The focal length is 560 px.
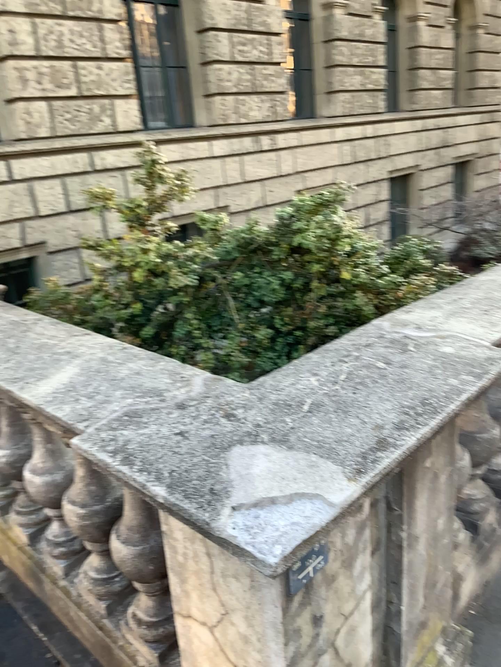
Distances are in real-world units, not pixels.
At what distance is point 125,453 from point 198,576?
1.11 feet

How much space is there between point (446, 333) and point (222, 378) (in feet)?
1.97

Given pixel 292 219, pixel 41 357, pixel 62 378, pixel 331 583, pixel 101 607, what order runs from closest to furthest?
pixel 331 583 → pixel 62 378 → pixel 41 357 → pixel 101 607 → pixel 292 219

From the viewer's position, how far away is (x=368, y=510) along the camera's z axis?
1.19 meters

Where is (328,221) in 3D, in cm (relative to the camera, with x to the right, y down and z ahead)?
(38, -50, 263)

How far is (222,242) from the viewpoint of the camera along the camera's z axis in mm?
3012

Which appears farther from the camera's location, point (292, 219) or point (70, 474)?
point (292, 219)

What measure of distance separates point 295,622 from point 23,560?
1587 mm

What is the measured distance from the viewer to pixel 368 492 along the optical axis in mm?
1054

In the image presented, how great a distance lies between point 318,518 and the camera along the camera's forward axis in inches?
33.1

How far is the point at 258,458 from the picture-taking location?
95 centimetres

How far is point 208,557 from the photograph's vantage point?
1.09 meters

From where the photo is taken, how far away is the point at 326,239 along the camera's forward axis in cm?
267

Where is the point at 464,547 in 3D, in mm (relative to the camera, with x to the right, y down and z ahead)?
(696, 716, 1797)

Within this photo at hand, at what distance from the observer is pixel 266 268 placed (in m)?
3.00

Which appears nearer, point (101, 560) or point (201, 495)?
point (201, 495)

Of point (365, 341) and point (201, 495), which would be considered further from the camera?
point (365, 341)

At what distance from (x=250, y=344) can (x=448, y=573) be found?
58.9 inches

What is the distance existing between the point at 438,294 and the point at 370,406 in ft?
2.86

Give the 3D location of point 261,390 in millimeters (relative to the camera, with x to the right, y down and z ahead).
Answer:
(25, 141, 1207)

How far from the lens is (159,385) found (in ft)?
4.13

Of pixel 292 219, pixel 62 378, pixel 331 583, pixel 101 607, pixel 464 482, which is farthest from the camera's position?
pixel 292 219

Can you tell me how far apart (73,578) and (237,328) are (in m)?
1.36
